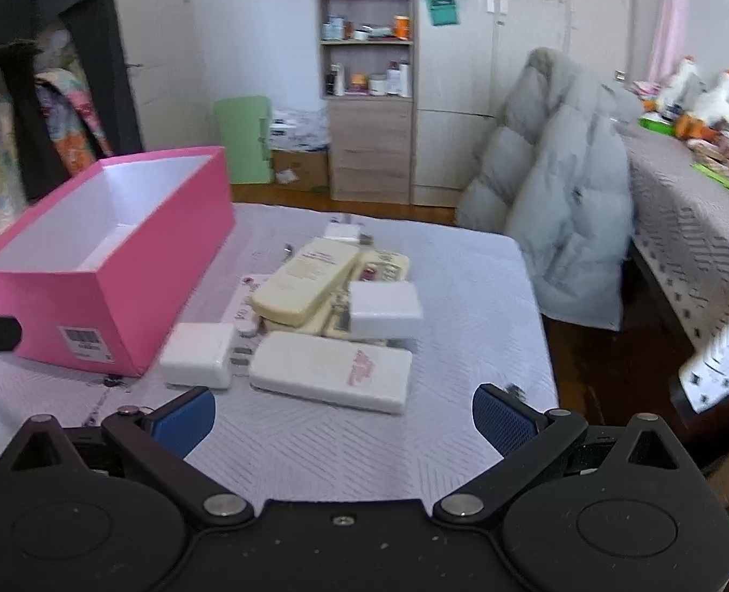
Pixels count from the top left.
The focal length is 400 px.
**how far the white charger at (200, 354) from the spot at (39, 338)
[a] 23.7 in [b] 45.1 in [c] 12.5 in [d] 6.6 in**
[d]

**How much distance separates the camera from the quilted table at (478, 303)?
[a] 33.9 in [b] 15.5 in**
[b]

**How far does the camera sit from the white charger at (200, 354)?
[a] 24.0 in [b] 16.4 in [c] 11.2 in**
[c]

**What depth does the camera see the empty pink box at (133, 270) at?
[a] 10.9 in [b] 18.9 in**
[a]

**How much larger is the depth of the grey puffer jacket at (553, 206) than that of the white power bank at (332, 370)?
[a] 6.2 in [b] 19.7 in [c] 11.0 in**
[b]

**Estimate the distance between the camera and the small white box at (386, 308).
[a] 12.4 in [b] 21.1 in**
[a]

**Out of the spot at (504, 14) and the spot at (189, 48), which one is the farther away?
[a] the spot at (189, 48) [b] the spot at (504, 14)**
[a]

**I'd like to know which is nearer the camera: the spot at (436, 231) or the spot at (333, 311).
[a] the spot at (436, 231) [b] the spot at (333, 311)**
[b]

